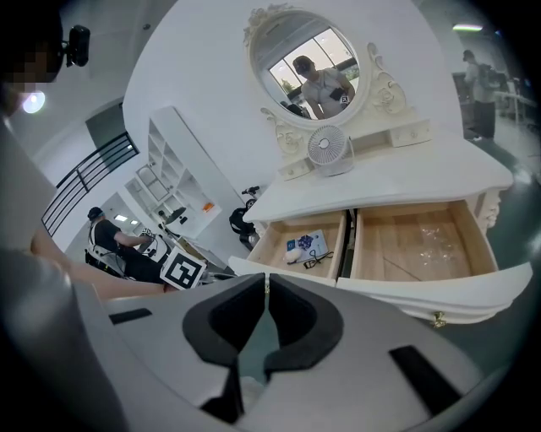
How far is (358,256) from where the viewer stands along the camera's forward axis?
24.5 cm

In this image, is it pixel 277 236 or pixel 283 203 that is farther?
pixel 277 236

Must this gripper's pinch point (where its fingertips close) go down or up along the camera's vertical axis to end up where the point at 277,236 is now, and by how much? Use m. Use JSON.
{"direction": "down", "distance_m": 0.052}

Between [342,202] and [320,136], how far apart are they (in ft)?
0.852

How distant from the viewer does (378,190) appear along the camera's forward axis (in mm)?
262

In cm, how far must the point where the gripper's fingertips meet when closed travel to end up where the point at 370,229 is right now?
40.1

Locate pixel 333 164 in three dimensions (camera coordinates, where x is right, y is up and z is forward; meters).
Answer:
(0.228, 0.174, 0.408)

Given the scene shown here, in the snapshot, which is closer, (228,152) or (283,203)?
(283,203)

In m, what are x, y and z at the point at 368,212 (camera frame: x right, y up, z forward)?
(0.323, 0.005, 0.352)

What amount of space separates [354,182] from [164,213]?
11.614ft

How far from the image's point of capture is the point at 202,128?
35.35 inches

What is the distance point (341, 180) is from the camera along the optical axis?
389 mm

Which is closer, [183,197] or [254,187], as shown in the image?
[254,187]

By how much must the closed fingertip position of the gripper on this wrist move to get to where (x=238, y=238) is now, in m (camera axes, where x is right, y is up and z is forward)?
(-0.289, -0.187, 1.110)

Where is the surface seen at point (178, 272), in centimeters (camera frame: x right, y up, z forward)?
(-15.9, -10.3, 18.6)

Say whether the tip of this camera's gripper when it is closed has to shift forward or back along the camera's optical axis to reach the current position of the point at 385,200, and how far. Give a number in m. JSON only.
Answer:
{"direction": "forward", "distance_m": 0.131}

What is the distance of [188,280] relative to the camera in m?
0.188

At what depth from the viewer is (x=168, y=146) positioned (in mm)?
904

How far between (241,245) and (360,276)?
1.115 metres

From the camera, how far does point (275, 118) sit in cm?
58.8

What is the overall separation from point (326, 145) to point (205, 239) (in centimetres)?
107.9

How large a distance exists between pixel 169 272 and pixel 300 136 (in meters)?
0.742

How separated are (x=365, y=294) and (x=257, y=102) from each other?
89.1 cm

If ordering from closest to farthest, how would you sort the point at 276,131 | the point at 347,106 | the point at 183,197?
the point at 347,106 < the point at 276,131 < the point at 183,197

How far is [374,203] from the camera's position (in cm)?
26.1

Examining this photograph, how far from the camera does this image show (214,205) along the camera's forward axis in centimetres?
158.0

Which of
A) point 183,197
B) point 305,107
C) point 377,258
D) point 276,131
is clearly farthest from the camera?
point 183,197
